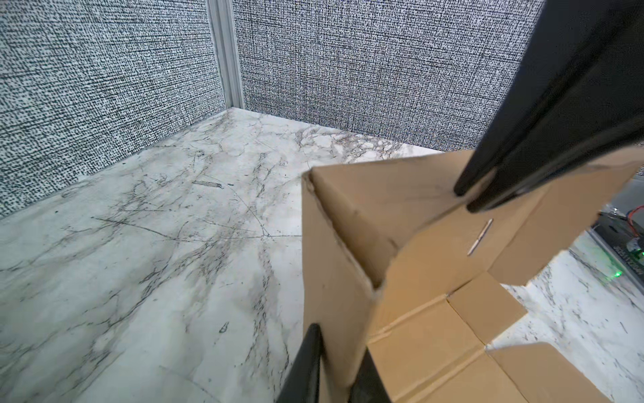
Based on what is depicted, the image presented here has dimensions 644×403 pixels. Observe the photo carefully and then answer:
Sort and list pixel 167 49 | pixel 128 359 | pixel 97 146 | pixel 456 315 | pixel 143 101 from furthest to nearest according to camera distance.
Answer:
pixel 167 49
pixel 143 101
pixel 97 146
pixel 456 315
pixel 128 359

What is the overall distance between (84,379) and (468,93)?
66.3 centimetres

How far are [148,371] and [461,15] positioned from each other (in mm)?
636

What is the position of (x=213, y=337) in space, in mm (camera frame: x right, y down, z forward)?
(-90, 95, 174)

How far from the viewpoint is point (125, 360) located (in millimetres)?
157

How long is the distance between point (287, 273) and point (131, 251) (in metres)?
0.156

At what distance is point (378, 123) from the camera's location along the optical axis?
55.8 cm

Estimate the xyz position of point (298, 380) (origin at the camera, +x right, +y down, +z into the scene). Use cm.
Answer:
(-0.9, 4.7, 6.4)

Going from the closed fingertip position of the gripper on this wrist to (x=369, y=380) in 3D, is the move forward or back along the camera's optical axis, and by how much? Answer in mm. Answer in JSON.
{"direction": "back", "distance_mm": 35}

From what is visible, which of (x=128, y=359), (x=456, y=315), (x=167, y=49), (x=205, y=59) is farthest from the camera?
(x=205, y=59)

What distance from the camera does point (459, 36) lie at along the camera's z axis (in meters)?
0.441

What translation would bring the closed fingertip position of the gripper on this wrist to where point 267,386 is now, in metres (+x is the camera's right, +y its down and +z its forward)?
(-0.042, 0.065, 0.058)

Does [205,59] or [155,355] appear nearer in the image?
[155,355]

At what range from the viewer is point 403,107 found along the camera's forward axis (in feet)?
1.732

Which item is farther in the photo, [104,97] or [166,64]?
[166,64]

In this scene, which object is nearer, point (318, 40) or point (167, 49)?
point (167, 49)

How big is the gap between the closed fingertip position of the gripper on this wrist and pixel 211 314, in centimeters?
13.8

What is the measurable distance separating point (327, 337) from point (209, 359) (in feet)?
0.441

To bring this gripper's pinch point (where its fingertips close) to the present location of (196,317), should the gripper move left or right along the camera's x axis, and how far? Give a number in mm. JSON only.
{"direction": "left", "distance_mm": 109}

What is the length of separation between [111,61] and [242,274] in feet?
1.223

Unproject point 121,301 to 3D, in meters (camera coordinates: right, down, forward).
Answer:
(-0.172, 0.075, 0.186)

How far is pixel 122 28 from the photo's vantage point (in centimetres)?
34.0

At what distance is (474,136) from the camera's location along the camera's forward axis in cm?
53.0

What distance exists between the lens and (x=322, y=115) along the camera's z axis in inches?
22.65

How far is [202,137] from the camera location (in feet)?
1.386

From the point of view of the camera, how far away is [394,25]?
1.485 feet

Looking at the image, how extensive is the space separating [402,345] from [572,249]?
294 millimetres
